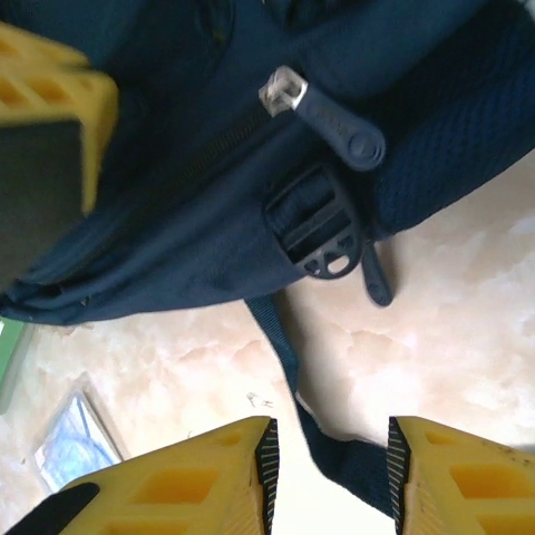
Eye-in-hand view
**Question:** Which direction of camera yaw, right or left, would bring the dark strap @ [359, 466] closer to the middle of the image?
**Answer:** right

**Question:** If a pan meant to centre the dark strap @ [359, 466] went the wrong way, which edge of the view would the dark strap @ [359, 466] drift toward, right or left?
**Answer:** right

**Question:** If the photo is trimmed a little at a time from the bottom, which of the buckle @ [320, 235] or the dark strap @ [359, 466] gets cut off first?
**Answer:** the dark strap

